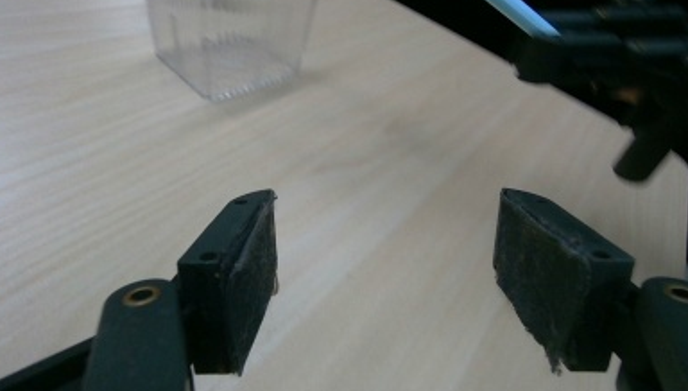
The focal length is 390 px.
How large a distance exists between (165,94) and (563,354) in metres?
0.309

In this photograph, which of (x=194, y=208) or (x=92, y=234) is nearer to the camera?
(x=92, y=234)

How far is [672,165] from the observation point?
0.421 m

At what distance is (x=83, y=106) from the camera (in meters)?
0.272

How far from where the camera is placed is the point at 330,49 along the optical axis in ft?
1.349

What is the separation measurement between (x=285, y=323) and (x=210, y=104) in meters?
0.186

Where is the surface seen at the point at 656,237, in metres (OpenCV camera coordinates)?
(0.269, 0.036, 0.324)

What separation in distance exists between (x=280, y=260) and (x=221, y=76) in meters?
0.156

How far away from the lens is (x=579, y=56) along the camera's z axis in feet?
0.566

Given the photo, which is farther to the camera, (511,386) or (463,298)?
(463,298)

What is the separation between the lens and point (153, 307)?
0.063 m

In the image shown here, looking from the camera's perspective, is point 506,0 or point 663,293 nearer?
point 663,293

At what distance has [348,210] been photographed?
263mm

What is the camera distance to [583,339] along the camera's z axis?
6.9 centimetres

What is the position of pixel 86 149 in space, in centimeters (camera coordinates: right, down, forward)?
(-16.1, -2.9, 24.7)

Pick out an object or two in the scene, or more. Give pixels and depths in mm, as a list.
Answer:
- cup [232,27]: 271 mm

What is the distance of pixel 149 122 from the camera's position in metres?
0.276

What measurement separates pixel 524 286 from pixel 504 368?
156 millimetres
